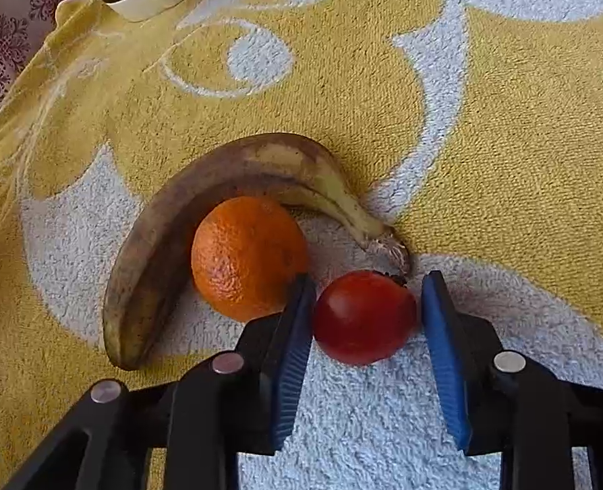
Input: Distance to the spot at (344,22) exceeds distance to the spot at (379,179) by how much? Reply in plain English.
Output: That's about 5.1 cm.
Input: What depth does the camera see the smooth red fruit at (364,317) at? Reply in plain English.
Output: The depth is 11.0 cm.
Input: What's the distance to the spot at (90,70) from the camera position? Reply in plain English.
Output: It's about 31.5 cm away.
Input: how far between the smooth red fruit at (364,317) and the spot at (90,70)
Reply in plain English.
Output: I'd say 33.7 cm.
Input: From the camera, how far is the terry towel at (574,152)? Reply in plain English.
Output: 12.4 cm, roughly.
Input: How far does the camera sit from the spot at (131,29)? Reply in plain English.
Output: Roughly 34.5 cm from the viewpoint.
Input: How much is the distance from the terry towel at (574,152) to the spot at (173,215)? Reply in plain English.
Output: Somewhere around 15.2 cm.
